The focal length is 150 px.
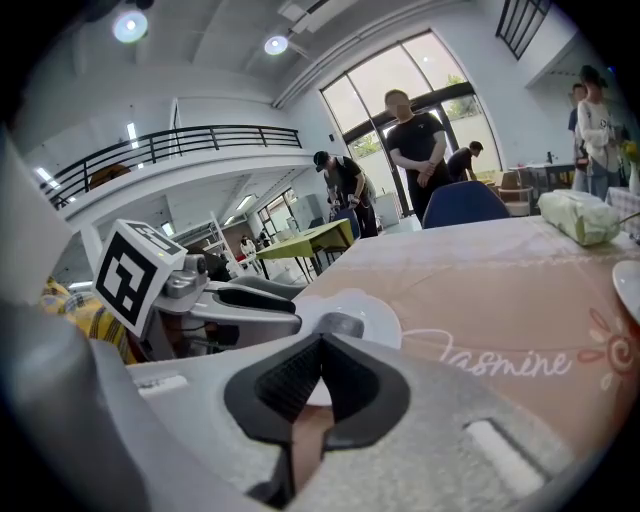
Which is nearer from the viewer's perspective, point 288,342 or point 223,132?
point 288,342

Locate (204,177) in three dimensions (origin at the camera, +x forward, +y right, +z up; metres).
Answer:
(2.246, -2.224, 1.487)

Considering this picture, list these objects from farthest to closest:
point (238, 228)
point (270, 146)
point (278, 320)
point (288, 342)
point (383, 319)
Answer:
point (238, 228) → point (270, 146) → point (383, 319) → point (278, 320) → point (288, 342)

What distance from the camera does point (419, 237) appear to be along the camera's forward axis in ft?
1.05

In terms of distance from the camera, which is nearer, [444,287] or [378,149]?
[444,287]

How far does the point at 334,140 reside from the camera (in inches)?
137.02

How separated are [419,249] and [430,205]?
0.56 meters

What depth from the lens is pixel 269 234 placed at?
18.920 ft

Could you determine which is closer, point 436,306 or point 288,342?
point 288,342

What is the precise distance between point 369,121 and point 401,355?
15.555ft

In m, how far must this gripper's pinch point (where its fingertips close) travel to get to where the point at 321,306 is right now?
0.12

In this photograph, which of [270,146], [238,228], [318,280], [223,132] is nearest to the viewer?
[318,280]

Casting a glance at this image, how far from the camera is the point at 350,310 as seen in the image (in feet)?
0.63

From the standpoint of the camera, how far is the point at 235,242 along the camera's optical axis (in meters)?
5.41

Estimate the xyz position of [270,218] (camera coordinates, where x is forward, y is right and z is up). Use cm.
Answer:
(560.2, -199.4, 145.3)

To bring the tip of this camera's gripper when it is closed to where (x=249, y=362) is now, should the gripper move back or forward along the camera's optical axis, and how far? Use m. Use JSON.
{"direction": "back", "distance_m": 0.046}

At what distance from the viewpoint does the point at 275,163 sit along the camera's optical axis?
3306 mm

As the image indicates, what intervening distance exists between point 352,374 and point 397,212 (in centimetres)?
398.3

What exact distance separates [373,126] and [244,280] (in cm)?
450.3

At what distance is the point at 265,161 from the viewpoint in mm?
3127

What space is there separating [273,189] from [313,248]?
4.77m

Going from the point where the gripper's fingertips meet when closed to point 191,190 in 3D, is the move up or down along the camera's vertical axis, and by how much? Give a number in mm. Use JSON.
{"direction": "up", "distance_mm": 1480}

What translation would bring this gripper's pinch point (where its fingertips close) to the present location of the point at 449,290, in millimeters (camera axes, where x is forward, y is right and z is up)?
(46, 166, 10)

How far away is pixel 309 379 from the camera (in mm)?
83

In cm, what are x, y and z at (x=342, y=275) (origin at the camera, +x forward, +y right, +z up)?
(30.3, 4.2, -4.0)

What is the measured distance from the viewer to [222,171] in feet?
8.06

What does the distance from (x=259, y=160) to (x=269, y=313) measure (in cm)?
393.9
